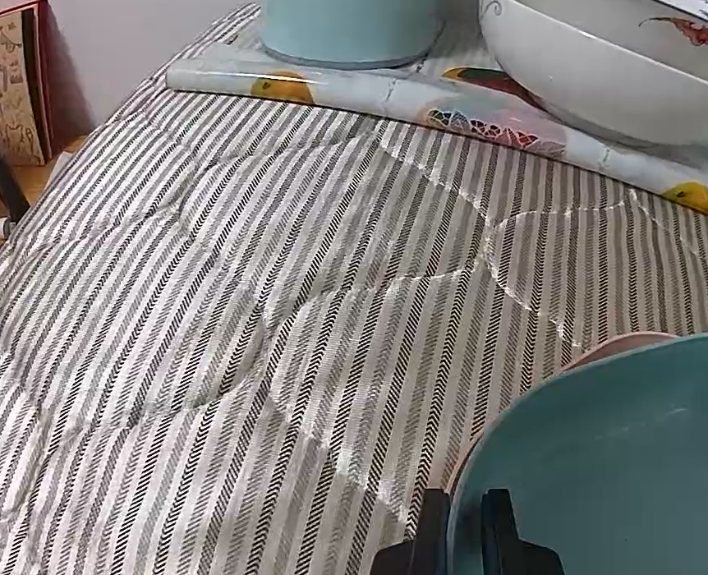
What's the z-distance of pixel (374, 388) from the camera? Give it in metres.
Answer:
0.182 m
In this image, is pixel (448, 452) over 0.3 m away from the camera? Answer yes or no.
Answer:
No
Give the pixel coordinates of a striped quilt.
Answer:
(184, 338)
